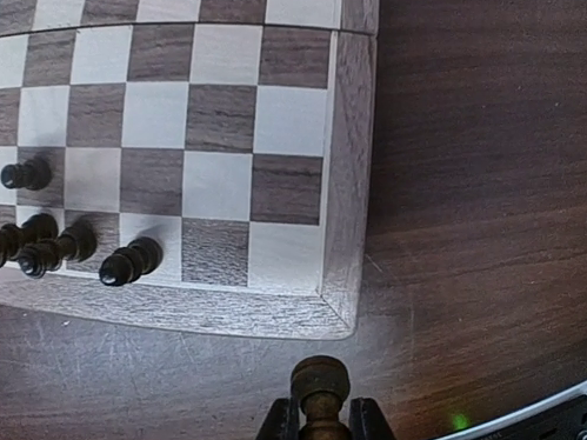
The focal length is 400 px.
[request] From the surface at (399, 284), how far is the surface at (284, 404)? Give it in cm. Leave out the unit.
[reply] 13.1
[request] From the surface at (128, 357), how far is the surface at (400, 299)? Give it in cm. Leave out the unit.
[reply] 15.6
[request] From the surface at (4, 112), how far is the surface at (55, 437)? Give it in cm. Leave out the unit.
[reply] 20.9
